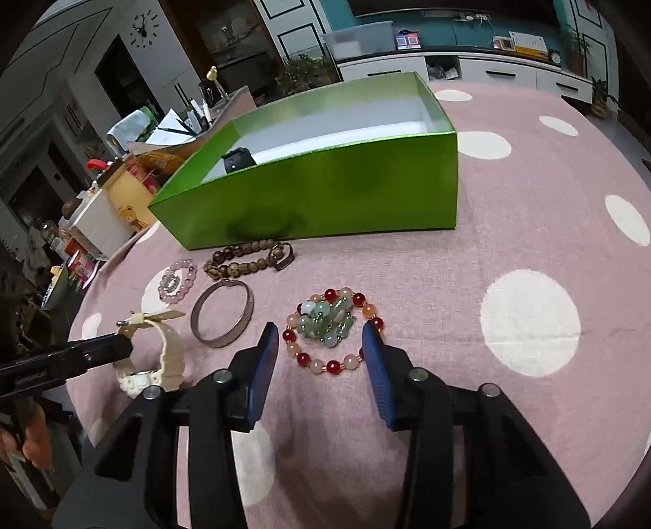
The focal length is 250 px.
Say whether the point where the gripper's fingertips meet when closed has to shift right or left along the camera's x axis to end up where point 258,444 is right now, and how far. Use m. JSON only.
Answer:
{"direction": "left", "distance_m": 0.038}

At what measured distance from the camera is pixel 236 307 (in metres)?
0.185

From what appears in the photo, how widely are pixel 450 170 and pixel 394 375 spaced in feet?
0.380

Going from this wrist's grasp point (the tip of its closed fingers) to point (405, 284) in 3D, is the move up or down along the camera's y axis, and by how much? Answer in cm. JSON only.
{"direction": "up", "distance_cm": 2.4}

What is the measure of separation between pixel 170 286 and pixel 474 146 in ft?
1.179

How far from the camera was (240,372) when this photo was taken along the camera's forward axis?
0.262 ft

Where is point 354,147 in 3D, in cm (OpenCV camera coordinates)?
(1.8, -6.6, 12.9)

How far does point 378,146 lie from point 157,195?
0.751 ft

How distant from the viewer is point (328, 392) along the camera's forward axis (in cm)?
12.5

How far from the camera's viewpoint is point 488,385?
0.217 feet

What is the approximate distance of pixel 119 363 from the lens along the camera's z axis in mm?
132

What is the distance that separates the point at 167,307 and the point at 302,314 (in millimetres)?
157

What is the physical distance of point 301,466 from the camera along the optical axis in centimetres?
10.1

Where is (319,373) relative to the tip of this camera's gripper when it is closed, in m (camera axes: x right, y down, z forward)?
(-0.002, 0.026, 0.004)

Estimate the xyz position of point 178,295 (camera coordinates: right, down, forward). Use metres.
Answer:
(-0.142, 0.031, 0.219)

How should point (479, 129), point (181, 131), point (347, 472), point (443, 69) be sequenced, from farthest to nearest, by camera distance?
point (443, 69) > point (181, 131) > point (479, 129) > point (347, 472)

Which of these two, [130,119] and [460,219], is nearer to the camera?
[460,219]

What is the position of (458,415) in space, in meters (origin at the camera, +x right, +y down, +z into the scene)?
(0.044, 0.049, 0.062)

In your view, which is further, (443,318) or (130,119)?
(130,119)

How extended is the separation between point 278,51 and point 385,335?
7.664ft

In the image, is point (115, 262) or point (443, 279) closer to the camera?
point (443, 279)

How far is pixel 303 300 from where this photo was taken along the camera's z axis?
0.169m

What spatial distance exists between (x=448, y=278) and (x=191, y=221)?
222mm

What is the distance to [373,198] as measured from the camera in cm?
15.7

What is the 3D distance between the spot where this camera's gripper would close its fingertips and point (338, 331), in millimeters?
15

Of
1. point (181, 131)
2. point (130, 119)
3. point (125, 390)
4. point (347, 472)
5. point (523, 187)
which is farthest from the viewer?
point (130, 119)

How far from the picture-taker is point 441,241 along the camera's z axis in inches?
6.29
